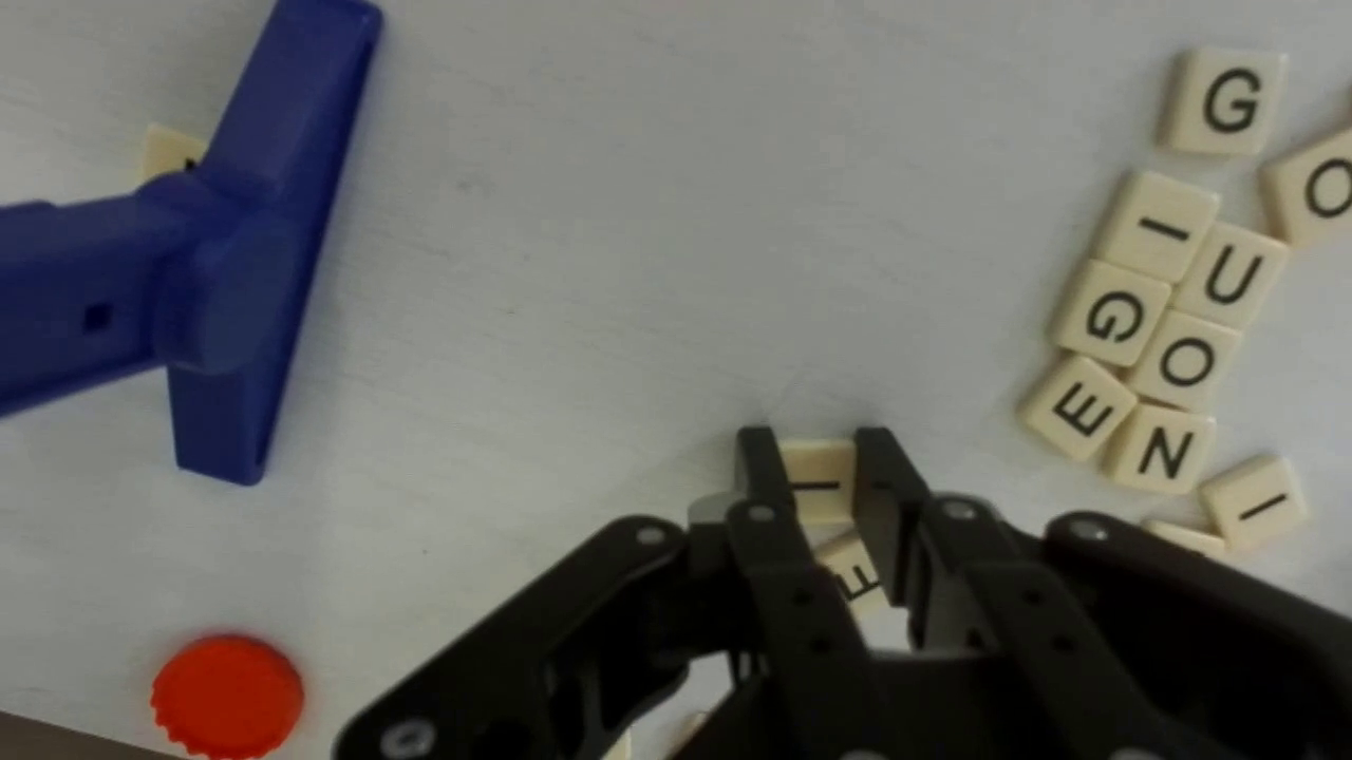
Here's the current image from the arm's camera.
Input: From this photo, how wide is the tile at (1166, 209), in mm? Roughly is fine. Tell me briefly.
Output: The tile at (1166, 209): about 19 millimeters.
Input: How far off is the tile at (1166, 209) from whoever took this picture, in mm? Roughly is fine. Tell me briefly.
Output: Maybe 153 millimeters.
